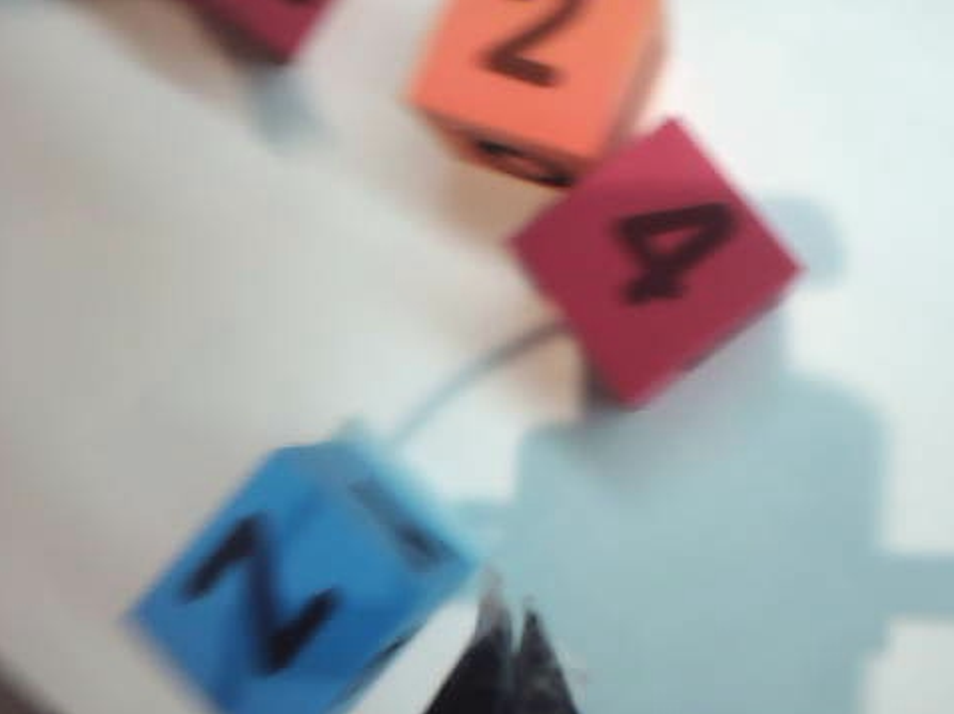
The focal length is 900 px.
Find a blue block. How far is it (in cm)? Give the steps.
Location: (298, 595)
Edges: (195, 685), (412, 487)
Apparent span = √((412 − 195)² + (685 − 487)²) = 294 px
Actual span ≈ 7.2 cm
Distance from the camera = focal length × actual span ÷ apparent span = 900 × 7.2 ÷ 294 = 22.0 cm
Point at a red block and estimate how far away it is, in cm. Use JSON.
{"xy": [657, 256], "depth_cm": 20.9}
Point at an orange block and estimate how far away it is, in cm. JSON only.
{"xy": [537, 46], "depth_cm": 22.2}
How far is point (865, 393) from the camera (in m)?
0.25
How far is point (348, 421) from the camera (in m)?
0.26
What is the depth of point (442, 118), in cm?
22.8
